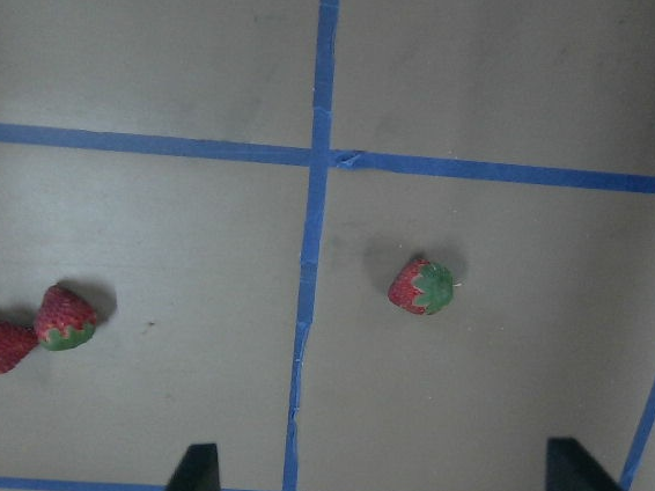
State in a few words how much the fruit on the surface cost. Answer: Can't tell from the photo.
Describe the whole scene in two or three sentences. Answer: A plain grayish surface is divided into sections by strips of blue tape. Two strawberries sit close together at the left, one of them cut off by the edge of the photo, and another lies alone right of center. Dark gripper tips show at the bottom.
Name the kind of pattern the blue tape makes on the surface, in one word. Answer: Grid
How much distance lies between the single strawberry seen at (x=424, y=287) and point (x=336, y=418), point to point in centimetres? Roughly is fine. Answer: 12cm
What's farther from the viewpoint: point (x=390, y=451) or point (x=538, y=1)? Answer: point (x=390, y=451)
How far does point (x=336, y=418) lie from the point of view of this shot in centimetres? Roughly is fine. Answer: 35cm
